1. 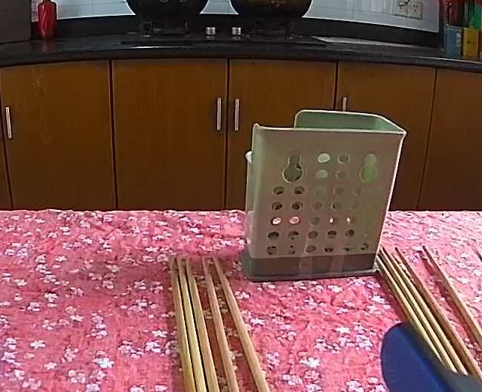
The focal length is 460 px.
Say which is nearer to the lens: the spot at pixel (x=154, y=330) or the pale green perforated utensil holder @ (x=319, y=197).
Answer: The spot at pixel (x=154, y=330)
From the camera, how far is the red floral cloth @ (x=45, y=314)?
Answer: Around 0.342 m
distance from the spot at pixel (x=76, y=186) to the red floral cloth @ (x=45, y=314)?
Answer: Around 1.235 m
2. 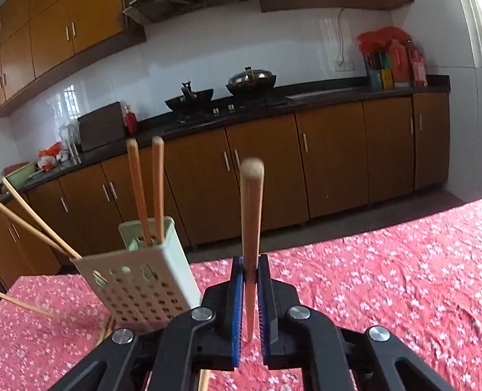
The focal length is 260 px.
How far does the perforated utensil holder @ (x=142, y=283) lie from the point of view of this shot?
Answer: Around 0.262 m
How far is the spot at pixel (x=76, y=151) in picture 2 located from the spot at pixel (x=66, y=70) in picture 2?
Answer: Around 0.674 m
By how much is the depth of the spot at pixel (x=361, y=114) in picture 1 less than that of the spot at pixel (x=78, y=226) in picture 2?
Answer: 1.069 m
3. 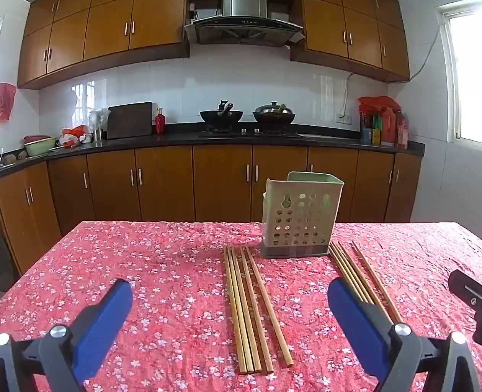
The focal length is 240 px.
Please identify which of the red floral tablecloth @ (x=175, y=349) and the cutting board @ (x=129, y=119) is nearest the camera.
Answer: The red floral tablecloth
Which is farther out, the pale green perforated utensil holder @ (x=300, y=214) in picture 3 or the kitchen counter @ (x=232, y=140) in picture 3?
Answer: The kitchen counter
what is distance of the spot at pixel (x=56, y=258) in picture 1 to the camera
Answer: Around 0.426 m
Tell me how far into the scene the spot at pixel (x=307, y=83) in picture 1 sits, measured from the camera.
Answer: Around 1.517 m
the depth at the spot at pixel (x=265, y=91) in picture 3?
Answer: Around 1.908 m
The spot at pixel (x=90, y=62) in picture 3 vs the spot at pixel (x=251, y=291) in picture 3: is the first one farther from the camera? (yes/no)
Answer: Yes
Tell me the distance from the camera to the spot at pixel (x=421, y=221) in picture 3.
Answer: Around 1.649 m
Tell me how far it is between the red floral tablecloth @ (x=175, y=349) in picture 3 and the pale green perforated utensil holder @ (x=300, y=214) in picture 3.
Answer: Around 0.278 m
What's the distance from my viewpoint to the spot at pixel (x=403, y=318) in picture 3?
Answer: Around 0.243 m
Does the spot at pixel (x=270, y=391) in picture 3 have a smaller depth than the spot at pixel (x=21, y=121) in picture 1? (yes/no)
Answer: Yes
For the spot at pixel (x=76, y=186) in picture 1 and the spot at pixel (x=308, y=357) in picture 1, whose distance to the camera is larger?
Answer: The spot at pixel (x=76, y=186) in picture 1
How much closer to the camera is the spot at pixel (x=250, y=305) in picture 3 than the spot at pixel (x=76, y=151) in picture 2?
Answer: 1.481 m
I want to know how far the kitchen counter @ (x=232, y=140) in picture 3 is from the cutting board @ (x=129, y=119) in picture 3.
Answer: Around 1.001 m
